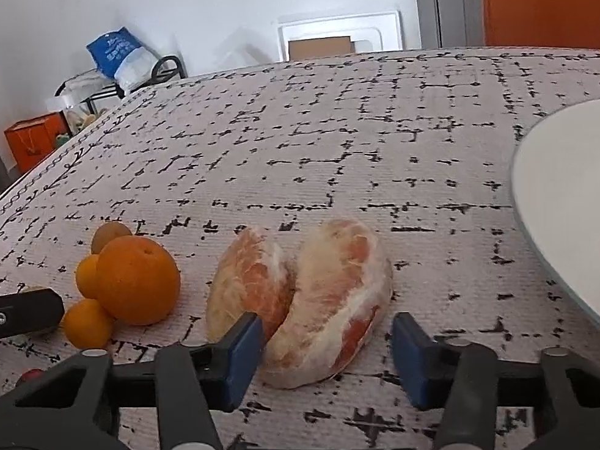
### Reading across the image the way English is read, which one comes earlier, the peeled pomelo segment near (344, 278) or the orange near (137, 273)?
The orange.

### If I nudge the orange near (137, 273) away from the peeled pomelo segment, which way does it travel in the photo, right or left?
Left.

